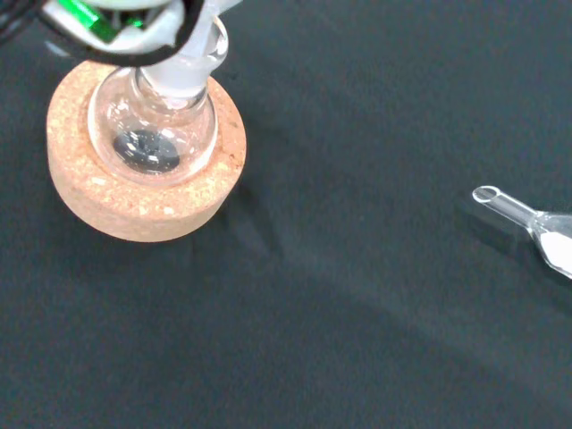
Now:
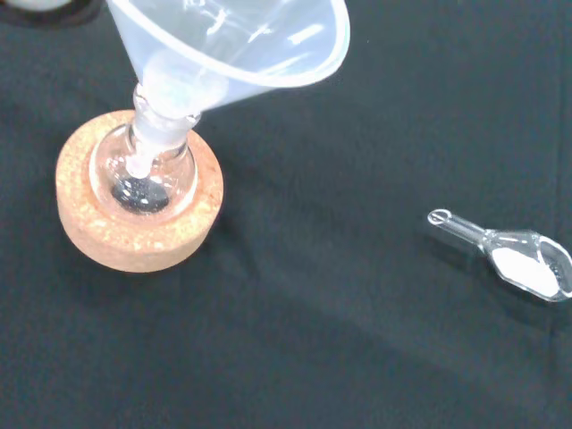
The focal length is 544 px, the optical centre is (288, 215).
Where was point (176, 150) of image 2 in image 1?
[193, 98]
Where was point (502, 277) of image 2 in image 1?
[550, 265]
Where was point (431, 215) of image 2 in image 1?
[476, 192]
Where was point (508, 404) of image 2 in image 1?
[554, 408]
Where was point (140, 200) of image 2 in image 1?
[148, 157]
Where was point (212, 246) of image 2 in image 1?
[228, 215]
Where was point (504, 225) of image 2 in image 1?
[553, 206]
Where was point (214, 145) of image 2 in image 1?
[235, 97]
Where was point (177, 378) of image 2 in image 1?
[184, 368]
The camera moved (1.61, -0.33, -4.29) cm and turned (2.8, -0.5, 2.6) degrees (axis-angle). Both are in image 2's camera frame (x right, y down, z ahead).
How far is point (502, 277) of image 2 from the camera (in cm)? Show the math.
Same point in image 1: (550, 265)
Lens distortion: small
With the camera's turn undone = (550, 265) rotated by (-2.8, 0.5, -2.6) degrees = (560, 280)
Shift in x = 560 - 502 = 58 px
Pixels from centre = 560 - 288 = 272 px
Depth = (focal length * move right - pixels from centre * move ahead) / shift = (544 * 1.61 - 272 * (-4.29)) / 58 = (875.84 - (-1166.88)) / 58 = 2042.72 / 58 = 35.2 cm
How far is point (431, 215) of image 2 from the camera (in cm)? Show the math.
Same point in image 1: (476, 192)
Lens distortion: small
With the camera's turn undone = (476, 192) rotated by (-2.8, 0.5, -2.6) degrees = (480, 210)
Shift in x = 480 - 431 = 49 px
Pixels from centre = 480 - 288 = 192 px
Depth = (focal length * move right - pixels from centre * move ahead) / shift = (544 * 1.61 - 192 * (-4.29)) / 49 = (875.84 - (-823.68)) / 49 = 1699.52 / 49 = 34.7 cm
